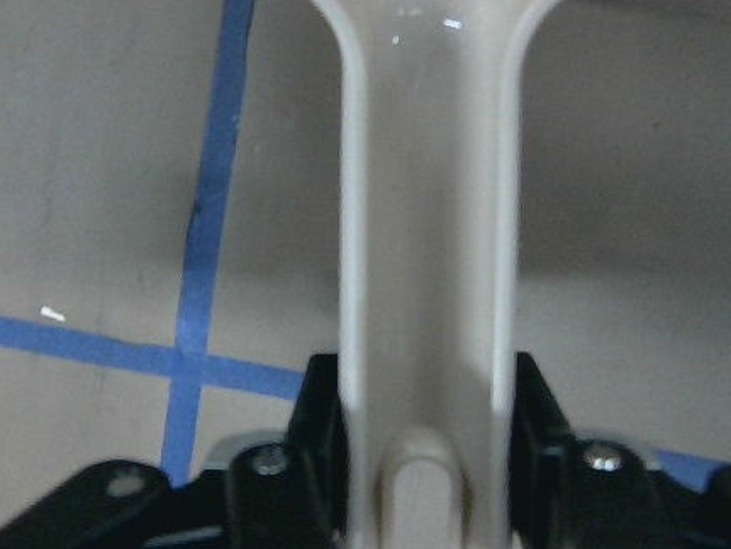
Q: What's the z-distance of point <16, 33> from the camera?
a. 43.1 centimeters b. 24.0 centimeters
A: b
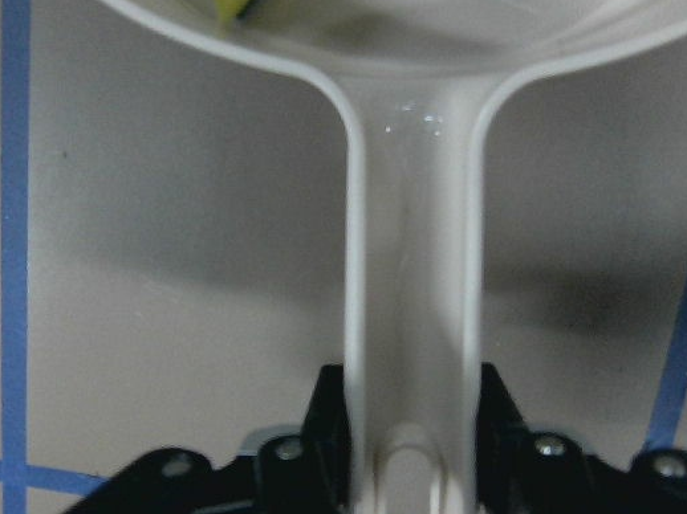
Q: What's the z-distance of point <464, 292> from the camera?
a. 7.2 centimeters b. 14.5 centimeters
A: b
